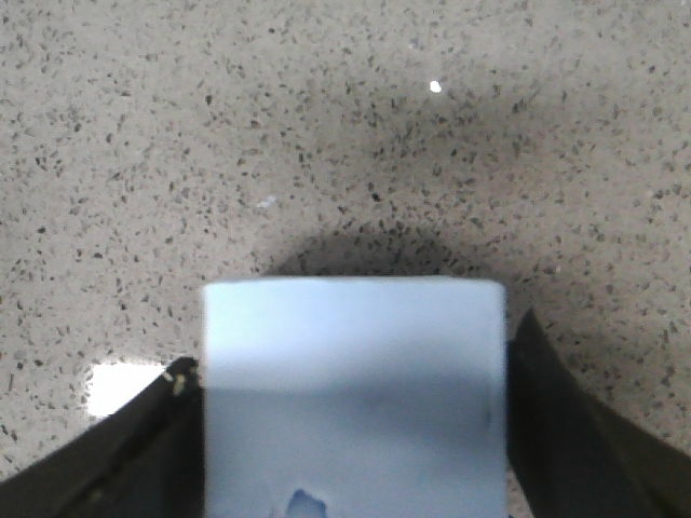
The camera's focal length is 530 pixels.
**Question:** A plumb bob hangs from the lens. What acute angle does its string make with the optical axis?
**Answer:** 2 degrees.

